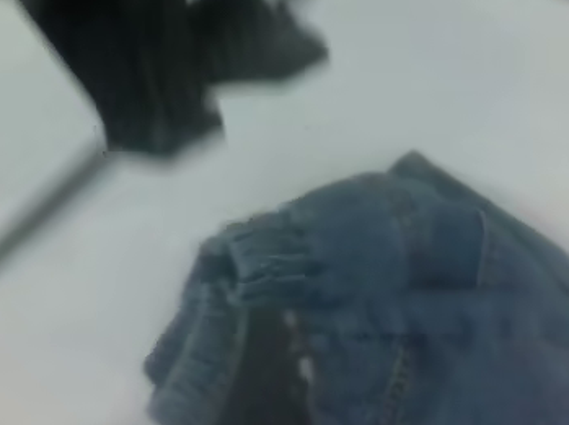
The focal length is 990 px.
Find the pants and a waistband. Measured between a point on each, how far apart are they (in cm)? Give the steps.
Pants: at (493, 344), depth ≈ 48.8 cm
Waistband: at (225, 311), depth ≈ 54.8 cm
Offset in the image plane ≈ 12.8 cm
Depth offset = 54.8 - 48.8 = 6.0 cm
Distance = √(offset in the image plane² + depth offset²) = √(12.8² + 6.0²) = 14.1 cm
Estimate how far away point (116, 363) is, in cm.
57.5
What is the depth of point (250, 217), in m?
0.58
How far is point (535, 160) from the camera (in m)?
0.56
